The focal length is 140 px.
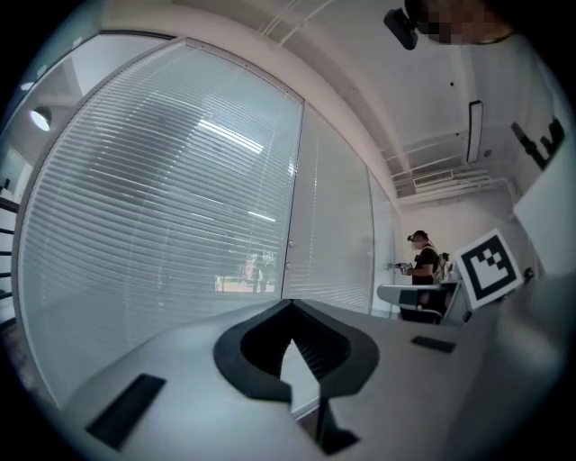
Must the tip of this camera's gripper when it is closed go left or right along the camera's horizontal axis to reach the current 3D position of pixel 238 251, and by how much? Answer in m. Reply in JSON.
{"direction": "left", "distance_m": 0.198}

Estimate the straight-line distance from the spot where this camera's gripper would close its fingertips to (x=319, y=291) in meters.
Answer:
0.709

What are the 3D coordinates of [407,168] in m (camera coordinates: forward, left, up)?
(2.616, -2.997, 1.581)

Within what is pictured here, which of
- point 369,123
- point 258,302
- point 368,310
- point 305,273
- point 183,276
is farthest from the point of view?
point 369,123

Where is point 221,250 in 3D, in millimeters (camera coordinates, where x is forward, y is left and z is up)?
(455, 240, -71)

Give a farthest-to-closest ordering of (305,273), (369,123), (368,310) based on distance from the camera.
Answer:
1. (369,123)
2. (368,310)
3. (305,273)

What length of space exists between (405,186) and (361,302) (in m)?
4.028

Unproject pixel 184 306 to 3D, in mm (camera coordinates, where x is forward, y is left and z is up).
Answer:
(346, 340, -248)

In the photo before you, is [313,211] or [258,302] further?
[313,211]

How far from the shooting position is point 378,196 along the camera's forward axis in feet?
5.761

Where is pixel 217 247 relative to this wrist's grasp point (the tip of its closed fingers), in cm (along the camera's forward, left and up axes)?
(33.7, 26.2, -0.4)

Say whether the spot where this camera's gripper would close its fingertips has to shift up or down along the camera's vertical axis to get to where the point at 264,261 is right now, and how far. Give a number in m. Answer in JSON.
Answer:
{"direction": "down", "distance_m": 0.075}

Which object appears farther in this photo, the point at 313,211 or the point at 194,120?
the point at 313,211

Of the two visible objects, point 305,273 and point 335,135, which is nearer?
point 305,273

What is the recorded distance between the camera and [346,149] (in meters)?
1.299

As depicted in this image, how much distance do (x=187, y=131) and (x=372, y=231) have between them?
5.633 feet

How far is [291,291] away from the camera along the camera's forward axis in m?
0.614

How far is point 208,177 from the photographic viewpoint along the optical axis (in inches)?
17.78

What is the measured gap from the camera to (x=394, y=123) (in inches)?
70.27

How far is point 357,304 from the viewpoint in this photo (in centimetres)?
101.6

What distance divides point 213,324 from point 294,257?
44.7 cm

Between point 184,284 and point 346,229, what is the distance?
3.379 ft

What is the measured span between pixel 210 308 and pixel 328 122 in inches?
66.80

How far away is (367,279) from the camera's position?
3.880 feet

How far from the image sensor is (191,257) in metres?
0.388

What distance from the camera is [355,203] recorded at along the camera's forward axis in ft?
3.902

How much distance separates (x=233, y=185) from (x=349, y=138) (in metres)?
1.668
